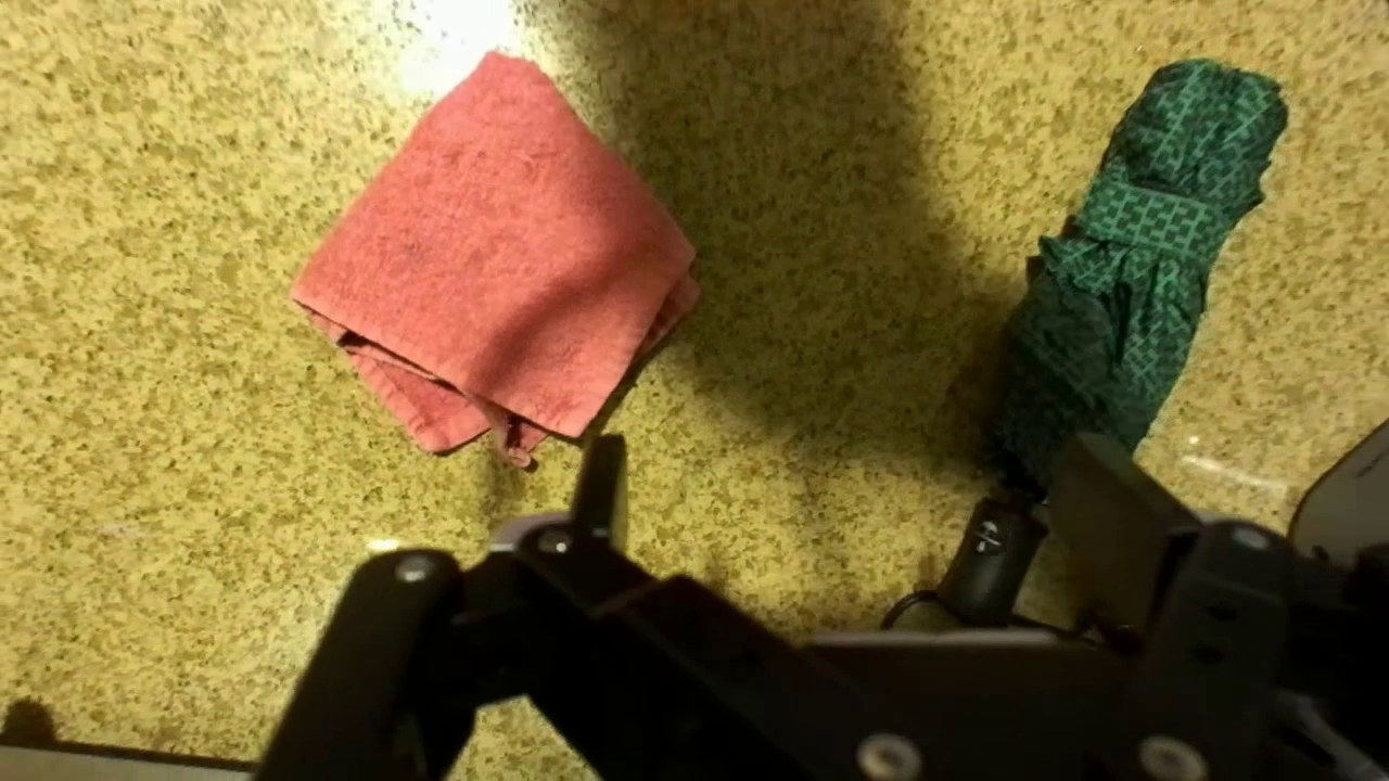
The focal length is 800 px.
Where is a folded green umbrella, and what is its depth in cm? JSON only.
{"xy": [1149, 250], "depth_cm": 35.1}
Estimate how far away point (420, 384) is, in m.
0.371
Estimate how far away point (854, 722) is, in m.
0.073
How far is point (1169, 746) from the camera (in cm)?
7.1
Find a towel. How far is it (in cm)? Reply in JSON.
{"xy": [499, 254], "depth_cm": 34.5}
